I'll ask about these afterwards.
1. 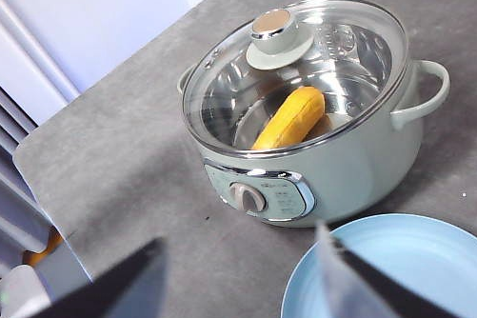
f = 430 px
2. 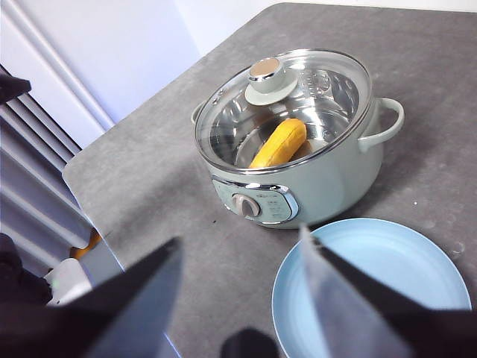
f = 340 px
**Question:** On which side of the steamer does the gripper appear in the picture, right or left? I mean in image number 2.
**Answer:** left

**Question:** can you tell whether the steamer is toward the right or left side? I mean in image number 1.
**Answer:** right

